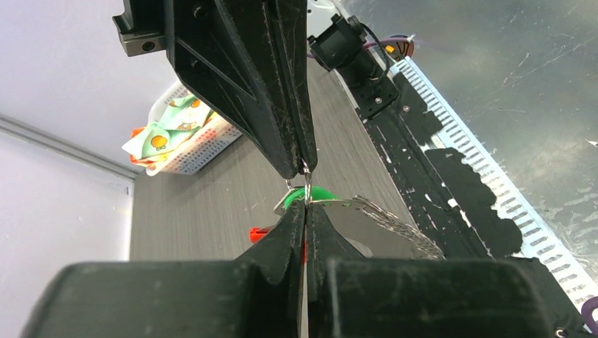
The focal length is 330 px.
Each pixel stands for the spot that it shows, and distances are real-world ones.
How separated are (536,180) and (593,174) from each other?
5.3 centimetres

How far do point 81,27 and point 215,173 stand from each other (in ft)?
1.414

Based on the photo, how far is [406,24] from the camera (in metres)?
0.613

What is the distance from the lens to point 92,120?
2.982 feet

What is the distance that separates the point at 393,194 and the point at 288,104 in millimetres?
389

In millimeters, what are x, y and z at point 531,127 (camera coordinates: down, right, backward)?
(-53, 296, -409)

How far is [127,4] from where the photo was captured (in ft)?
0.467

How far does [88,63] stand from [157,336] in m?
0.945

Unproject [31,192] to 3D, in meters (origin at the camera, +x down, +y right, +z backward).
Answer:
(0.057, -0.646, -0.818)

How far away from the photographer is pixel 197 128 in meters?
0.778

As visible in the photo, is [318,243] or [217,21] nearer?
[318,243]

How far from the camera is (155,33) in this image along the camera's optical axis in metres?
0.155

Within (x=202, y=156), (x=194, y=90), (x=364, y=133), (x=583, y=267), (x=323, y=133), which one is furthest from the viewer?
(x=202, y=156)

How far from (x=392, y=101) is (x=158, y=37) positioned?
18.24 inches

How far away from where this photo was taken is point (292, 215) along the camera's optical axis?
0.126 m

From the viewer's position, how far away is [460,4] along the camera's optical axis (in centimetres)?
55.3

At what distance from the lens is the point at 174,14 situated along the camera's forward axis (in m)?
0.134

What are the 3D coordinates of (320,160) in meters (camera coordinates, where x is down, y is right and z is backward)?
(-0.016, 0.041, -0.612)

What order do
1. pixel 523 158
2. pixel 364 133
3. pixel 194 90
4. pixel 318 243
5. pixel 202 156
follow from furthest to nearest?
pixel 202 156 → pixel 364 133 → pixel 523 158 → pixel 194 90 → pixel 318 243

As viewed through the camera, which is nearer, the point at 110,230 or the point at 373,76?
the point at 373,76

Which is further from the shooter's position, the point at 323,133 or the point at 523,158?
the point at 323,133

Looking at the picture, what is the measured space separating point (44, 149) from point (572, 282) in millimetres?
1133

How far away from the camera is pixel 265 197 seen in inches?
26.00
